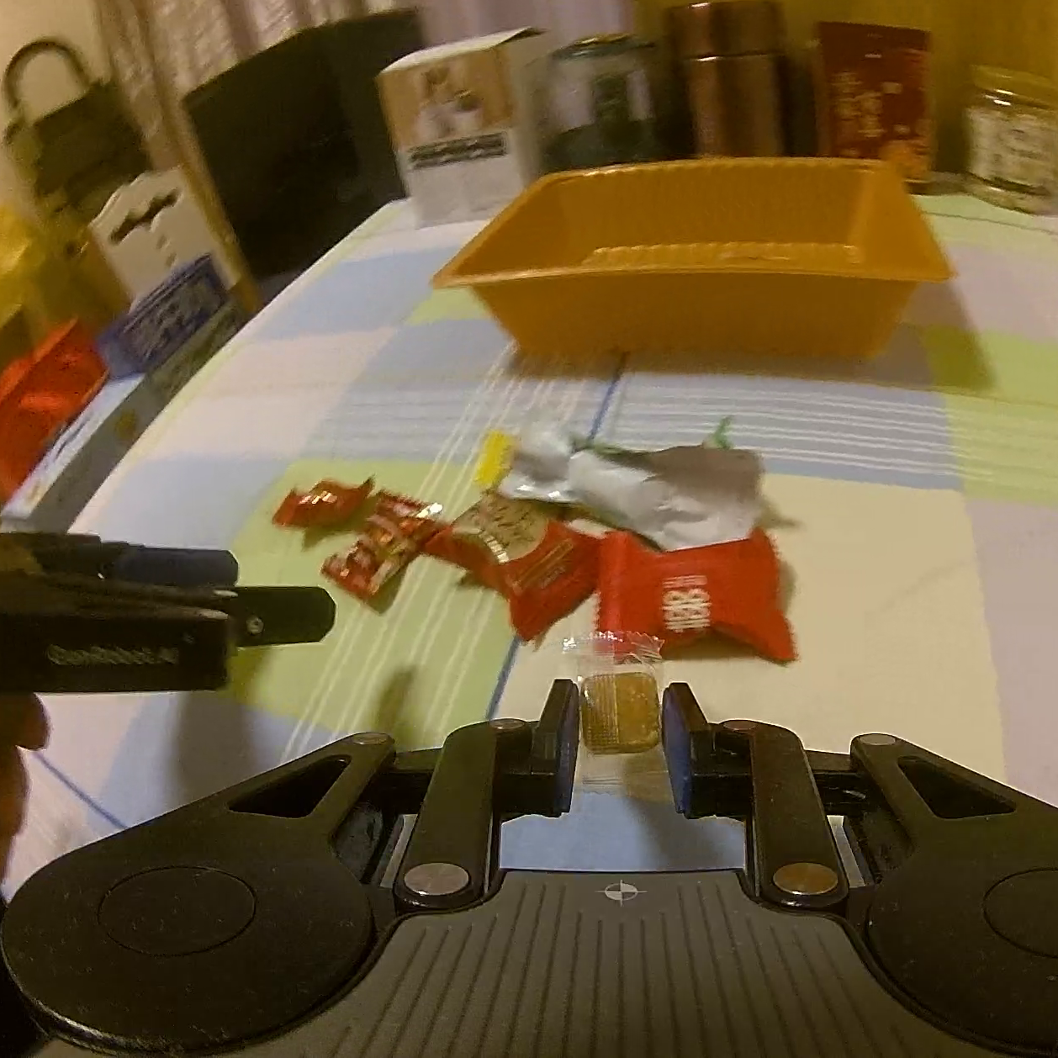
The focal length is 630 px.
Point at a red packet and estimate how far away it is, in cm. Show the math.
Pixel: (679, 596)
Endpoints: (600, 595), (777, 595)
Size in pixels = 777 - 600 = 177 px
True size ≈ 6.0 cm
Depth = focal length * true size / size in pixels = 630 * 6.0 / 177 = 21.4 cm
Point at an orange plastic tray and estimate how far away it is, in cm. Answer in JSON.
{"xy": [712, 243], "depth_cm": 43.0}
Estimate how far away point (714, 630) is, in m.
0.196
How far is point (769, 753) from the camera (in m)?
0.085
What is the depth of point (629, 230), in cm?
43.8
